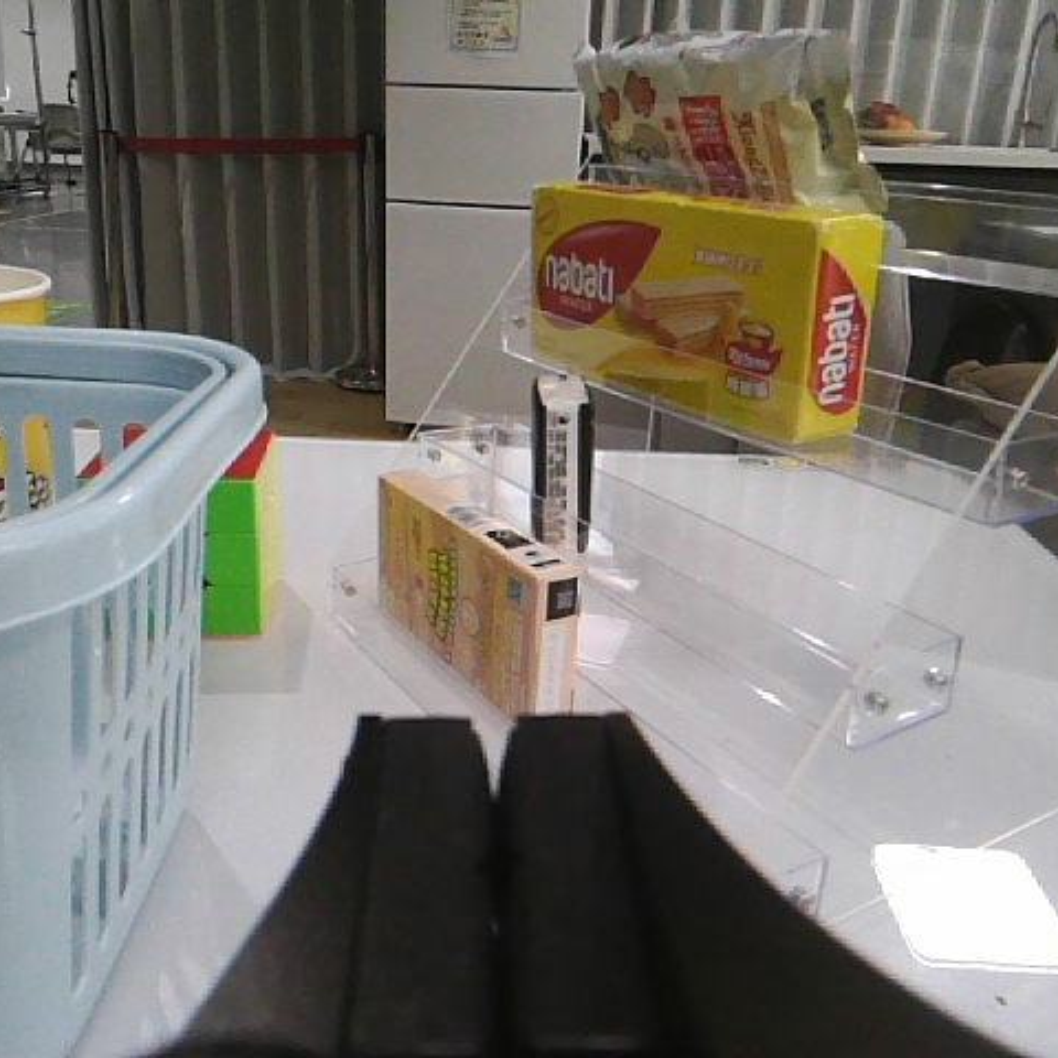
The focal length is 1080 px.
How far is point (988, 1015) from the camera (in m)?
0.356
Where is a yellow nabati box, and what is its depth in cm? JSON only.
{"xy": [719, 307], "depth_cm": 46.6}
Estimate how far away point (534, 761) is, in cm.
10.4
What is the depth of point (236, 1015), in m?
0.069
